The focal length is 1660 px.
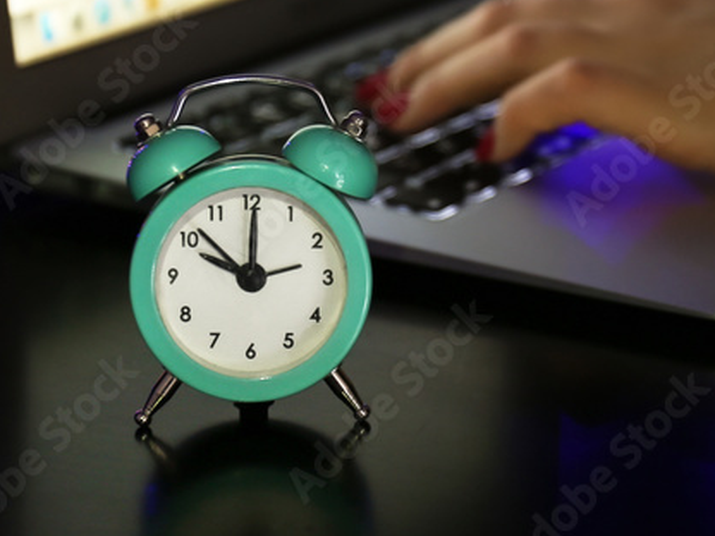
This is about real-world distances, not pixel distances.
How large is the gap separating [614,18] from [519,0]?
56 mm

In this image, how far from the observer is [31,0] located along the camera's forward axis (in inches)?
33.7

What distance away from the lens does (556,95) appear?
80 cm

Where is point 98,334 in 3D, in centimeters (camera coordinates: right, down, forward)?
(-11, 3, 70)

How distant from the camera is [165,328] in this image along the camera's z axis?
23.7 inches

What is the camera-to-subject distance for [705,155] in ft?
2.63

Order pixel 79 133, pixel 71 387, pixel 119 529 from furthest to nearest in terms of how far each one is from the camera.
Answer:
pixel 79 133, pixel 71 387, pixel 119 529

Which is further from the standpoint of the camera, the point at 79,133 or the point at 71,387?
the point at 79,133

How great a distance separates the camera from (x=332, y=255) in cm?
61

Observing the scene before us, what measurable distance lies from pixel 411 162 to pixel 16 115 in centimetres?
20

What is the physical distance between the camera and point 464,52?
2.90 feet

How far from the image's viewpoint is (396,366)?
0.66 meters

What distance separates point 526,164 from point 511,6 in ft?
0.37

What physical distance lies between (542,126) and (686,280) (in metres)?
0.15

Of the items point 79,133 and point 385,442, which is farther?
point 79,133

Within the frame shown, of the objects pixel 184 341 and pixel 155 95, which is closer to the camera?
pixel 184 341

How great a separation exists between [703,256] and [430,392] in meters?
0.15

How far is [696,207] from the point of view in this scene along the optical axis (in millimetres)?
773

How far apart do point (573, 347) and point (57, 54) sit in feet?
1.14

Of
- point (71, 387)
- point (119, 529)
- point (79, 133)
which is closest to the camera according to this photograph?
point (119, 529)

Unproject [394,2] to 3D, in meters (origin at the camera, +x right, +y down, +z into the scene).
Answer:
(0.02, -0.18, 1.11)

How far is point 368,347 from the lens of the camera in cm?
68

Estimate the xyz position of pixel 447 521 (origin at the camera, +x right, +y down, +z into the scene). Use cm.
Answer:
(3, 8, 54)
